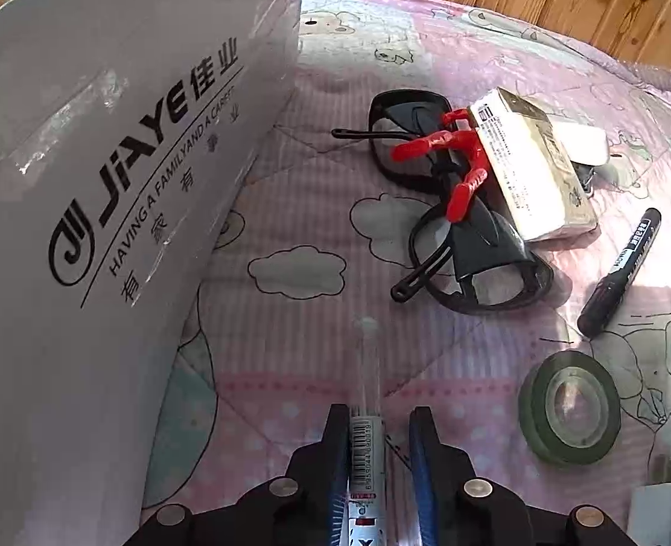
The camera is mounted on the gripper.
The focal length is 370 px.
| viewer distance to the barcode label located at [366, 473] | 0.107 metres |
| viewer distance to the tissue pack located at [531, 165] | 0.169 metres |
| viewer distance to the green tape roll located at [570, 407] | 0.129 metres |
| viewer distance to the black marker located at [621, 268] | 0.161 metres |
